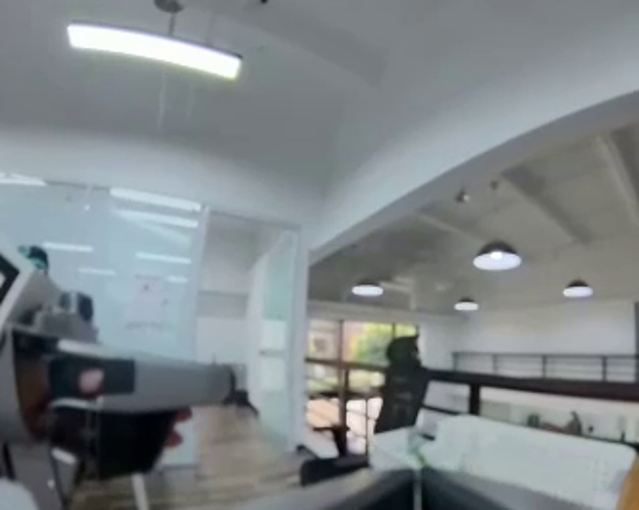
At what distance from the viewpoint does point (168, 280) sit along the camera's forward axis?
2746mm

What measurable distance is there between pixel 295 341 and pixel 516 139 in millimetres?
2607

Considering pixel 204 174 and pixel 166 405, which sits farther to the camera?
pixel 204 174

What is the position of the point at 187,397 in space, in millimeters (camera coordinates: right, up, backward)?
(-80, -76, -155)

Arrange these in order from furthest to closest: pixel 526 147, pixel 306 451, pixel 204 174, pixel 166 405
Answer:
pixel 204 174 > pixel 306 451 > pixel 526 147 > pixel 166 405

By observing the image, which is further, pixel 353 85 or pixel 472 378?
pixel 353 85

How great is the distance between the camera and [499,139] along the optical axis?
130.7 centimetres

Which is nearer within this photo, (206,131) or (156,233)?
(156,233)

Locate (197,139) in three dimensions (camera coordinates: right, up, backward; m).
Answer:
(-1.337, 1.249, -3.225)

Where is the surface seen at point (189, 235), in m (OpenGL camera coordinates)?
(-1.264, 0.213, -2.937)

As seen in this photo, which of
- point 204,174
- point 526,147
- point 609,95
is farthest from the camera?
point 204,174

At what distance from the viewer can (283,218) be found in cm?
328.0

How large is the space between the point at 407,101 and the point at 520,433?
8.385 feet

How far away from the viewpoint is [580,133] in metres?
1.008

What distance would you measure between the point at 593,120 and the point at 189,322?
3198 mm

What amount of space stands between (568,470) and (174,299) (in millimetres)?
3007

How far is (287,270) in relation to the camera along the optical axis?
3.349 metres

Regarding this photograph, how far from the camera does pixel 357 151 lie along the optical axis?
2.942 meters

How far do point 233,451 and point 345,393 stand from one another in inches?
59.41

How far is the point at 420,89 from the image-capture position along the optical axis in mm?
2166

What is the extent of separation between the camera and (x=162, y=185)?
2940mm

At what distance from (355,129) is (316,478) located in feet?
10.198

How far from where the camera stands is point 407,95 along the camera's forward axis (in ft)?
7.634
